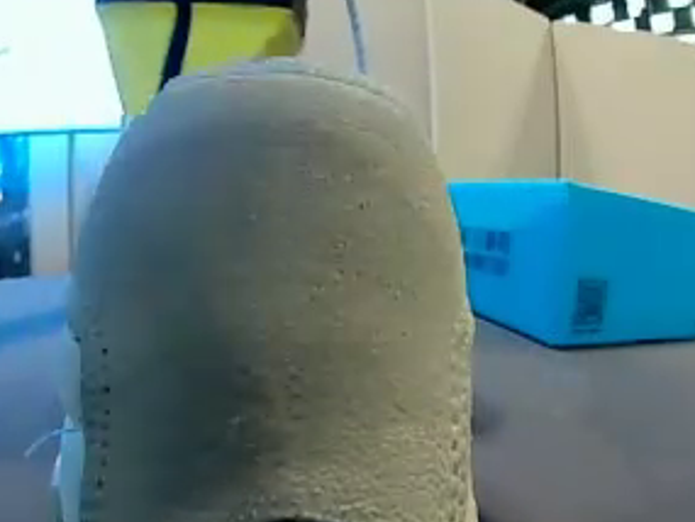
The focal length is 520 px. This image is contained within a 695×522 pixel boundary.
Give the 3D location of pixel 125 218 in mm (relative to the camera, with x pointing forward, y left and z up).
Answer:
(65, 30, 7)

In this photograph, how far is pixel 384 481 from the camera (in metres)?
0.063

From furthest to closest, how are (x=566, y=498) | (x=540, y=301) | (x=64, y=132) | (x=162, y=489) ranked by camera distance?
(x=64, y=132) > (x=540, y=301) > (x=566, y=498) > (x=162, y=489)

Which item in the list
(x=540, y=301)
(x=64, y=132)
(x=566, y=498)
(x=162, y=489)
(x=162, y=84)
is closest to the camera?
(x=162, y=489)

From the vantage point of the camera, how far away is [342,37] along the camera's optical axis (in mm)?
1844

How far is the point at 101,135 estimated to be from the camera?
1.742 meters

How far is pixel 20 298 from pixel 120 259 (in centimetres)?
64.9

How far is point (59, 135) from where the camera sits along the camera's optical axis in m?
1.714

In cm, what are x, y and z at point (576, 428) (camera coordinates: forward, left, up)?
(25.2, -12.9, -8.4)

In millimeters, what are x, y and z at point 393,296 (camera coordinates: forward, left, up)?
(68, -6, -5)

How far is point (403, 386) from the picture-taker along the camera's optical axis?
0.067 m

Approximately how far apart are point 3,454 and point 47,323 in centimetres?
29.4

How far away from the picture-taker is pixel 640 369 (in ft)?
1.197

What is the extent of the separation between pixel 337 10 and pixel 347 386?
203.2 centimetres

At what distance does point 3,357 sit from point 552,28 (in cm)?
258.0

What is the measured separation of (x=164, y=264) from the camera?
63 mm

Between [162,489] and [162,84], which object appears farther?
[162,84]

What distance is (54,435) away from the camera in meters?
0.210

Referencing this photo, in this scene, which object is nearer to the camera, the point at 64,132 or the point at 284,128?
the point at 284,128

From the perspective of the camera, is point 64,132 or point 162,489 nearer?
point 162,489

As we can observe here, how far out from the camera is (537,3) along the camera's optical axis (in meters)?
4.798

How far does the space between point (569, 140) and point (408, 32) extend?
0.917m
